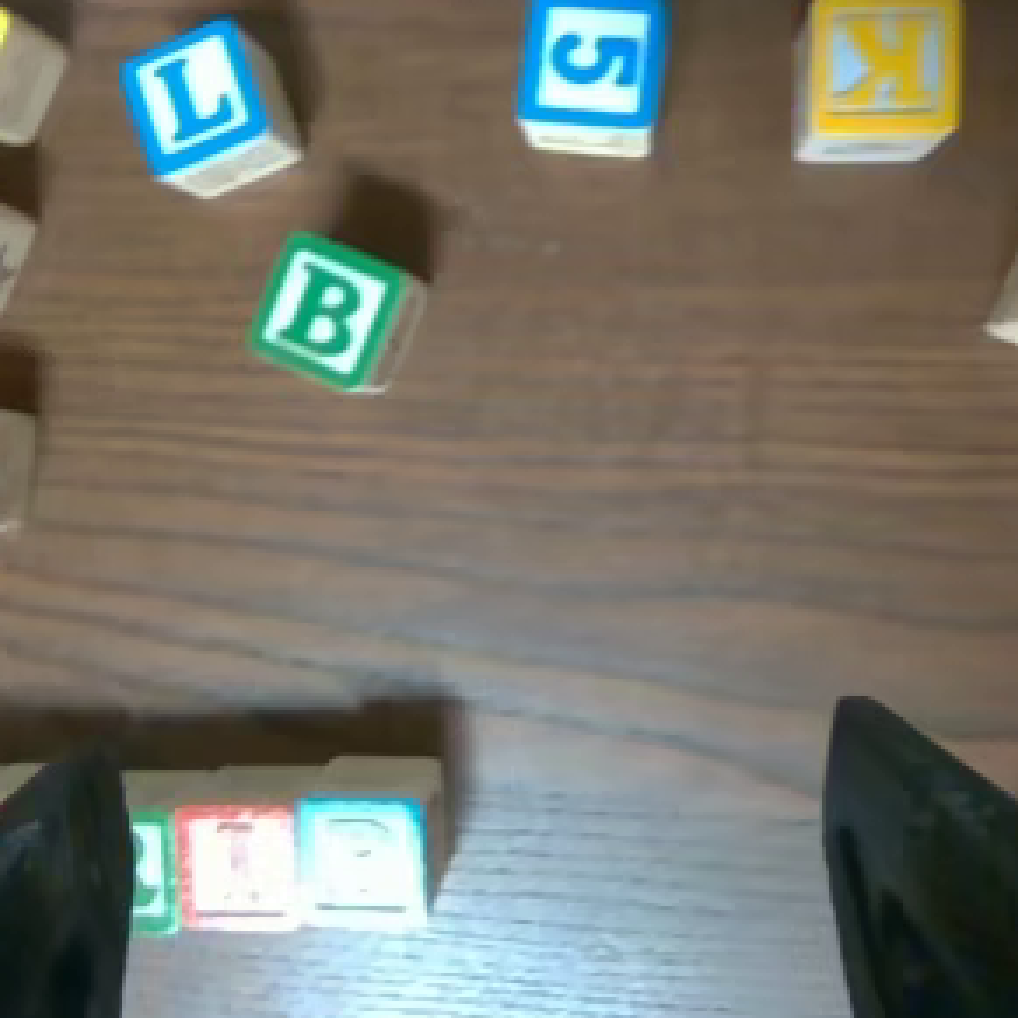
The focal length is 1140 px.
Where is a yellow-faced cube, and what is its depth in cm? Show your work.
Location: (879, 47)
Edges: (799, 78), (960, 78)
Size in the image = 960 − 799 = 161 px
Physical size ≈ 3.3 cm
Depth = focal length × physical size ÷ size in the image = 1140 × 3.3 ÷ 161 = 23.4 cm
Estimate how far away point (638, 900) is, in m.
0.281
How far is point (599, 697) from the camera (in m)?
0.282
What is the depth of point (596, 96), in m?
0.252
